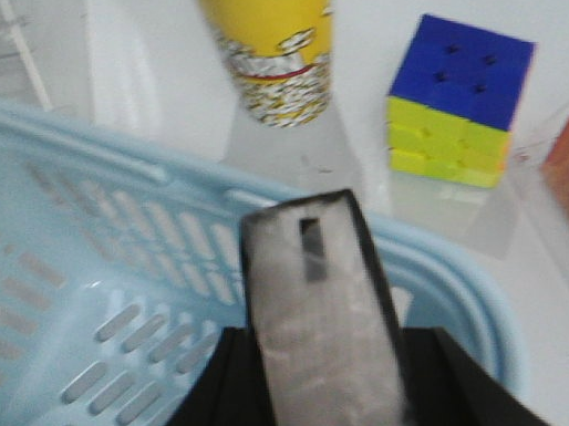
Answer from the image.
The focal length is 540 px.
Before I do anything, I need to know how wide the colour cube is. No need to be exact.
Roughly 86 mm
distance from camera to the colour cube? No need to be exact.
Roughly 389 mm
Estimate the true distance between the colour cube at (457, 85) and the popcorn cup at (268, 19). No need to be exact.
Roughly 140 mm
